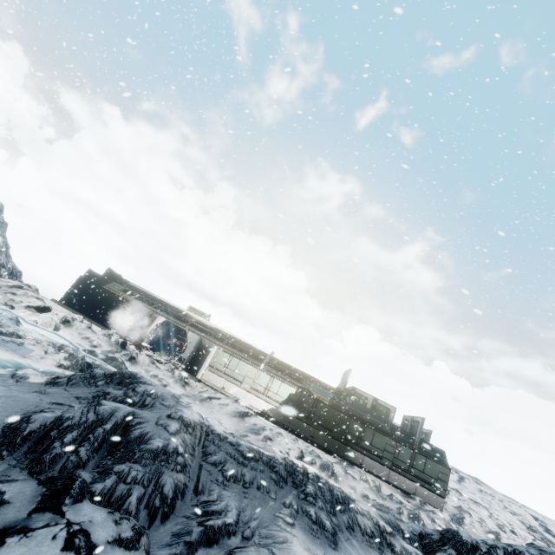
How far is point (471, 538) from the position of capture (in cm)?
827

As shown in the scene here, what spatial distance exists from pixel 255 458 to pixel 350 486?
11.9 meters

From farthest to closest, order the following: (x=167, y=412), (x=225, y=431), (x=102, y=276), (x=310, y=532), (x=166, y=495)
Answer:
(x=102, y=276) → (x=225, y=431) → (x=167, y=412) → (x=310, y=532) → (x=166, y=495)

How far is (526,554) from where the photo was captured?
25.5 ft

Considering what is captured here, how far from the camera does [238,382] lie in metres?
20.8

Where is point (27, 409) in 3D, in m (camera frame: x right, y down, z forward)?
(-4.53, 2.39, 5.02)

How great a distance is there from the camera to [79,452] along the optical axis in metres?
4.15

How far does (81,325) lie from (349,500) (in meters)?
18.7

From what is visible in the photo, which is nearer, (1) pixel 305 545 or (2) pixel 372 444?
(1) pixel 305 545

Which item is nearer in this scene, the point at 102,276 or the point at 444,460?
the point at 444,460

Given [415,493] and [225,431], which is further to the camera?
[415,493]

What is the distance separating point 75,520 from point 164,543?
114cm

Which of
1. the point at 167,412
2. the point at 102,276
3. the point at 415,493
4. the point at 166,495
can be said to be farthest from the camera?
the point at 102,276

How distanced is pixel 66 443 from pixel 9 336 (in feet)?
27.3

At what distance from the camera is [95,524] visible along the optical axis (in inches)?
130

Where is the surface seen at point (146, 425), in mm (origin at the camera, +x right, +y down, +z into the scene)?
(-2423, 2727, 5117)

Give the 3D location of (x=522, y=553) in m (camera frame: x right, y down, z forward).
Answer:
(6.90, 7.78, 7.82)

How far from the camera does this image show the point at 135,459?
172 inches

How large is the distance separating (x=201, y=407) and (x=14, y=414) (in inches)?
471

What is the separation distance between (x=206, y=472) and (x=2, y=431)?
3.22 meters

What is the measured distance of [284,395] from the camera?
20.4 m

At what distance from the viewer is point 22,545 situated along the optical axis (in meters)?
2.81

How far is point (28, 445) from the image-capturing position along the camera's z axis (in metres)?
4.05
